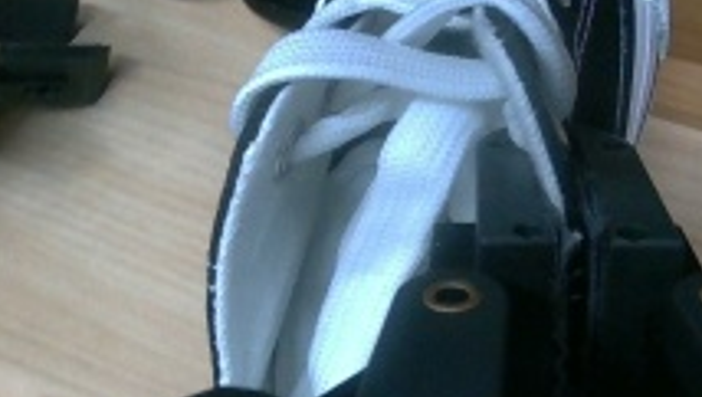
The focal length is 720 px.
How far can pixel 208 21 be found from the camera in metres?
0.317

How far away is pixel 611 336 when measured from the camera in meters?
0.078

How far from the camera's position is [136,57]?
318mm

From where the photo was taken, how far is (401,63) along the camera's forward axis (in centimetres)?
11.2

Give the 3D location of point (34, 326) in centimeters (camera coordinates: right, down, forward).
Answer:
(-10.5, 4.3, 26.7)

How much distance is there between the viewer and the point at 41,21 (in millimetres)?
314

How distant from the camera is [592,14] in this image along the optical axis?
131 millimetres

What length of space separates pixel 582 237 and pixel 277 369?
76 mm

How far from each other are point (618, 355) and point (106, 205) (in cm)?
23.8

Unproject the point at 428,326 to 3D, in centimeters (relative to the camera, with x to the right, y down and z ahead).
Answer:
(0.8, 1.2, 6.9)

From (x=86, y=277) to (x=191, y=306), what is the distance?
43mm

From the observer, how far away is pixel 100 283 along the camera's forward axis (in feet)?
0.880

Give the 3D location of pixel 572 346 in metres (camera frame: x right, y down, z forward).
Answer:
(0.027, 0.018, 0.086)

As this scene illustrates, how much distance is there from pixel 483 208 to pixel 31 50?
0.802 ft

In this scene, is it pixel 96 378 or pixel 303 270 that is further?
pixel 96 378

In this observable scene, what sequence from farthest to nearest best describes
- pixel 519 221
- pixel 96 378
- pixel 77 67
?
1. pixel 77 67
2. pixel 96 378
3. pixel 519 221

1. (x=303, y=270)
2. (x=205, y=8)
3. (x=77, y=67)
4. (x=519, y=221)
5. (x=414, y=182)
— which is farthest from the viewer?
(x=205, y=8)

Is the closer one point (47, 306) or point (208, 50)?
point (47, 306)

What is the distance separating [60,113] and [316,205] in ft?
0.679

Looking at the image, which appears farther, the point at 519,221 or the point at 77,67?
the point at 77,67

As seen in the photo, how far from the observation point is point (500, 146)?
4.29 inches

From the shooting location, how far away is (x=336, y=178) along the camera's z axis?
0.464 feet

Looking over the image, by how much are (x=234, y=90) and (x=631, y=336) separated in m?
0.238
